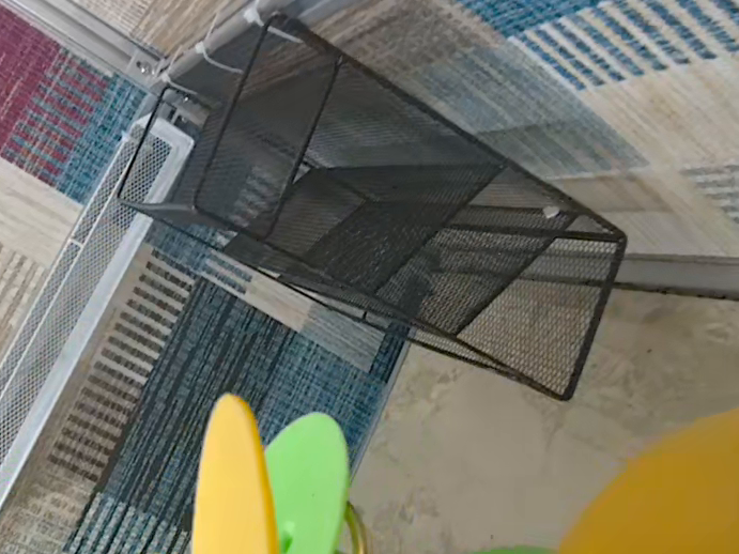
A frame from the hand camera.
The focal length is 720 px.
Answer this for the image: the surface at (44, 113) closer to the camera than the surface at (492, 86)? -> no
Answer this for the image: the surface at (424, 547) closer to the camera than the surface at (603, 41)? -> no
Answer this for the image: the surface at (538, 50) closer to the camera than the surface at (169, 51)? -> yes
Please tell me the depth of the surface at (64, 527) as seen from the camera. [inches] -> about 30.4 in
